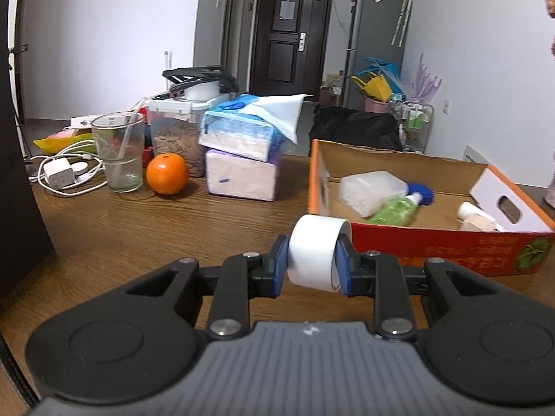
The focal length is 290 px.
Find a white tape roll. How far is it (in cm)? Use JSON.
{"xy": [314, 234], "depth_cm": 13.2}
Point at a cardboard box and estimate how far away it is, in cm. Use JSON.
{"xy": [517, 250], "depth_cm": 28.2}
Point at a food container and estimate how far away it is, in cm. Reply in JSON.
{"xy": [173, 119], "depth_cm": 41.1}
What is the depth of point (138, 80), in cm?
239.7
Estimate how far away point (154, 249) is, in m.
0.287
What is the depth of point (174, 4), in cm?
213.3
